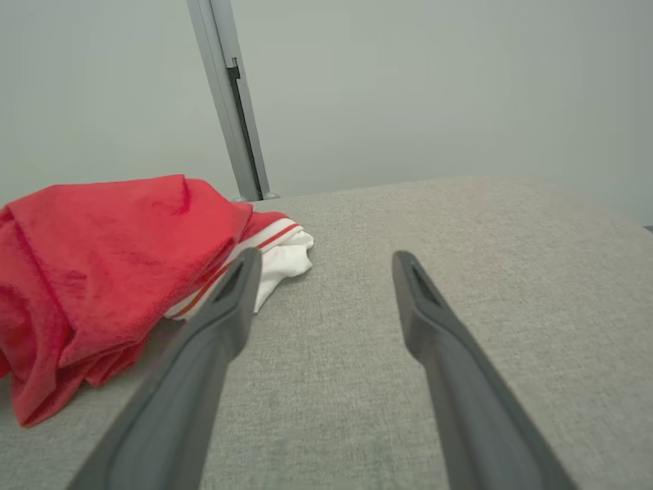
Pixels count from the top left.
Looking through the camera, point (92, 201) is about 0.202 m away.
Measured from the camera, point (189, 380) is 0.064 m away.
Along the camera's viewing axis, point (380, 420) is 0.163 m out.
Depth-wise, of point (539, 182) and point (189, 160), the nearer is point (539, 182).
The straight-line distance between point (92, 201) and point (83, 218) is 0.015 m.
The camera's distance to point (310, 309) comes out to 0.226 m.
Point (83, 218) is at a depth of 0.193 m.
